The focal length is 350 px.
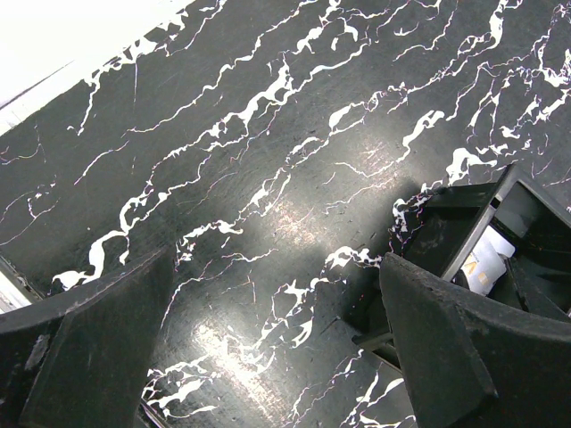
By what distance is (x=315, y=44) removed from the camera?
30.7cm

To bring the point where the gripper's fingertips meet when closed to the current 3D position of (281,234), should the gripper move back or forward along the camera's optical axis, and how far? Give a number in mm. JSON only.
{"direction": "forward", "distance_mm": 155}

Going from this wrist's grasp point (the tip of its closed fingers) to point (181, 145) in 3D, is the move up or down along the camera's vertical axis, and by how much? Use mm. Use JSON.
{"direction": "up", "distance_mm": 77}

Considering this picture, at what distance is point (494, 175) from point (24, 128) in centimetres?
41.8

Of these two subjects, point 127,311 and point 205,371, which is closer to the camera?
point 127,311

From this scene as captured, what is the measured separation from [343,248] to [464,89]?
19.5cm

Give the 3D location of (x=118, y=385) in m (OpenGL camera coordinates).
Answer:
(-0.047, -0.049, -0.101)

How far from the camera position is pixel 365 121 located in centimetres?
31.7

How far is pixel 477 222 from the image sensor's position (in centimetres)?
25.0

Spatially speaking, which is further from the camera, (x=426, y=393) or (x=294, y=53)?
(x=294, y=53)

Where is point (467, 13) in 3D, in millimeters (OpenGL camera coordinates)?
(183, 196, -334)

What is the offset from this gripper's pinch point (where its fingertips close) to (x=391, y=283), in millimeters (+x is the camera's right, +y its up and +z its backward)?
(45, -7, 14)

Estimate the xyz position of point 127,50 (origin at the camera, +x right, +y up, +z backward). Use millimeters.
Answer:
(-123, 134, -279)

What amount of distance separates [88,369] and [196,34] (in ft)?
0.914

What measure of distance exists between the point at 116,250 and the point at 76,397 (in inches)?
8.56

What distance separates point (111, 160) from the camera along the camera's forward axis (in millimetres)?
279

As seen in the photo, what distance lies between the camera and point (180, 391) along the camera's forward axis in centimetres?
29.2

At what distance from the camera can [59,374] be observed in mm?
75

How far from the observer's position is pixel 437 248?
28.8 centimetres

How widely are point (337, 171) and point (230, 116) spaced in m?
0.105

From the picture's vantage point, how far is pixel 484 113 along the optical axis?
0.339 metres

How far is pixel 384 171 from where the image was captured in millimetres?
321

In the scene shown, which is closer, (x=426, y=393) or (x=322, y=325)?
(x=426, y=393)

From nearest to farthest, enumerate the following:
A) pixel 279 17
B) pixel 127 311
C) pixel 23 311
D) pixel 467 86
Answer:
pixel 23 311
pixel 127 311
pixel 279 17
pixel 467 86

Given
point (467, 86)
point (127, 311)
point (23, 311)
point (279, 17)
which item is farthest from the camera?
point (467, 86)

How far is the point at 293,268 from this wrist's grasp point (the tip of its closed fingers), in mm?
161

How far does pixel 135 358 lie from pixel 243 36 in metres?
0.271
